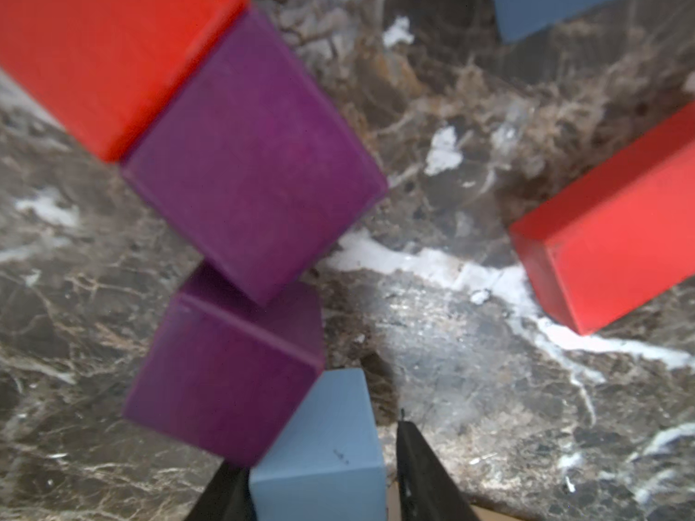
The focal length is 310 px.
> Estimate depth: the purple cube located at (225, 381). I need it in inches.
2.1 inches.
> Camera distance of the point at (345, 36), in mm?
64 millimetres.
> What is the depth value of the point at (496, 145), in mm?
76 millimetres.
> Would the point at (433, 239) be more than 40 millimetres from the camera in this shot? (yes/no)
Yes.
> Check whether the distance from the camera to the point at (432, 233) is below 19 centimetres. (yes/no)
Yes.
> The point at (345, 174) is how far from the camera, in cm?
4.5 centimetres.
